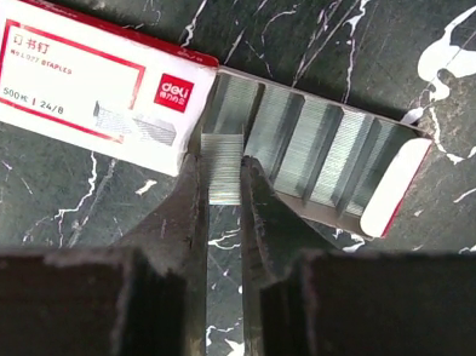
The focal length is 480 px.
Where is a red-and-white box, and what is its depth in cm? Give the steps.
Position in the image: (76, 79)
Endpoints: (68, 140), (109, 23)
Size in the image = sqrt((109 - 68)**2 + (140 - 23)**2) = 124 px
Physical size ~ 3.9 cm
Distance = focal length * physical size / size in the image = 480 * 3.9 / 124 = 15.1 cm
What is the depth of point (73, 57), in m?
0.140
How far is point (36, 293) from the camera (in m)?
0.032
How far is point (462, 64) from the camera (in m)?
0.148
